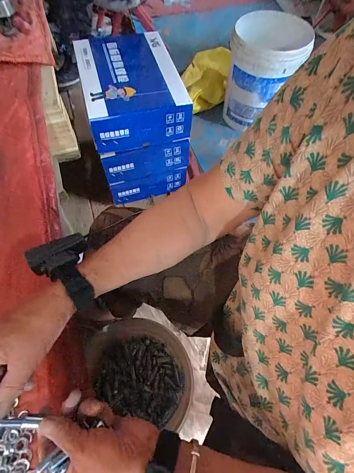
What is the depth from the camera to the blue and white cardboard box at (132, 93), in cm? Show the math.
Opposite edges: (124, 35), (147, 145)
Real size across the line of sight: about 36.1 cm
Size in pixels = sqrt((147 - 124)^2 + (145 - 35)^2) = 112 px
Focal length: about 260 px
Distance from the camera = focal length * real size / size in pixels = 260 * 36.1 / 112 = 83.8 cm
